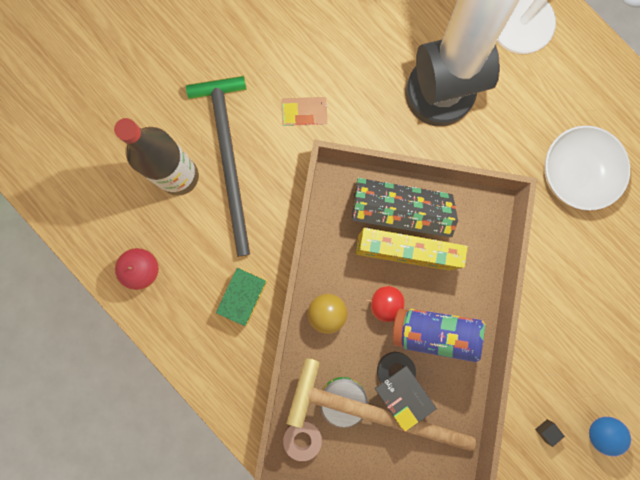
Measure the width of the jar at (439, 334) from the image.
6.6 cm
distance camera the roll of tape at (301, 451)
96.4 cm
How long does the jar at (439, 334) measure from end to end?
14.0 cm
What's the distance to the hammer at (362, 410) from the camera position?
92.6 cm
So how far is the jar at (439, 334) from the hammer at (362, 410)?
18.7 cm
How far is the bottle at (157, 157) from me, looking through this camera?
81.0 cm
